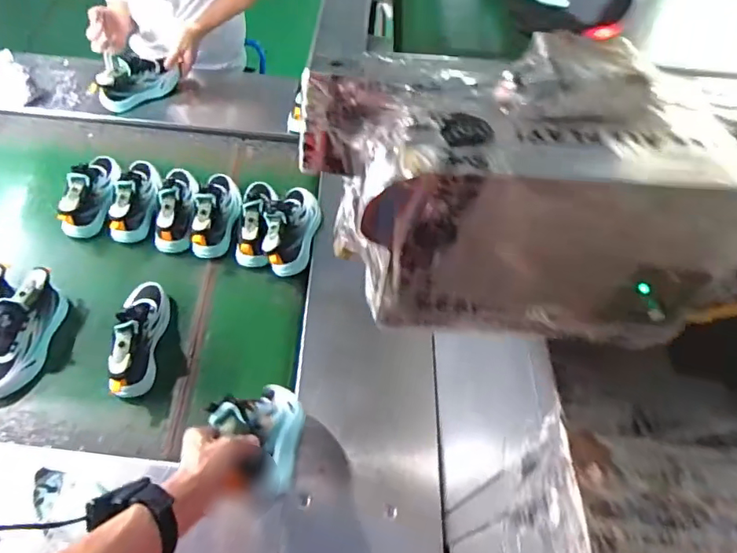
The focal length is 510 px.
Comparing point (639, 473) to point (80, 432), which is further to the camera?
point (80, 432)

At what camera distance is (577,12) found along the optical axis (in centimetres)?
38.2

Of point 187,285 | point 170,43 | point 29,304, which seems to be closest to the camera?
point 29,304

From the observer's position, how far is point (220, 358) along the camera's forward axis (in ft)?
3.04

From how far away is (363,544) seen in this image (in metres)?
0.79

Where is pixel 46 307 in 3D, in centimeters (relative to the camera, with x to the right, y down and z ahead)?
(-57.7, 5.5, 86.5)

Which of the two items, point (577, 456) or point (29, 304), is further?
point (29, 304)

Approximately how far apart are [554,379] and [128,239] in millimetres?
854

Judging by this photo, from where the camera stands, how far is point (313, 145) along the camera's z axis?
0.41 meters

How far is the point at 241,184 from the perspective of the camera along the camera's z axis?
112.3 centimetres

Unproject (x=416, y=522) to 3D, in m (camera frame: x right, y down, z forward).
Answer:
(0.065, 0.362, 0.803)

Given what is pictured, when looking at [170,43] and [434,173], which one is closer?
[434,173]

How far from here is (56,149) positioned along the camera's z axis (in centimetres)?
109.4

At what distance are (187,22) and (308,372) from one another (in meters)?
0.94

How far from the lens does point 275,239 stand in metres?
0.97

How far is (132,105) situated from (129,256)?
1.425 feet

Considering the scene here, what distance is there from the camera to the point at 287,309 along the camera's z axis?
1.00 meters

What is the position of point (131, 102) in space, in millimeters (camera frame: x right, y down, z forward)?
(-586, -428, 1182)

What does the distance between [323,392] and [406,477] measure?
19.1 cm

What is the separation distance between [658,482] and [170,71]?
125.9 cm

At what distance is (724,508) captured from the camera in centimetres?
46.7

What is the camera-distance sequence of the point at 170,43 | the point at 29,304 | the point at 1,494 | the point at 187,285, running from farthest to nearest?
the point at 170,43 > the point at 187,285 > the point at 29,304 > the point at 1,494

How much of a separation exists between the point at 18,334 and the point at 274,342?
441 millimetres
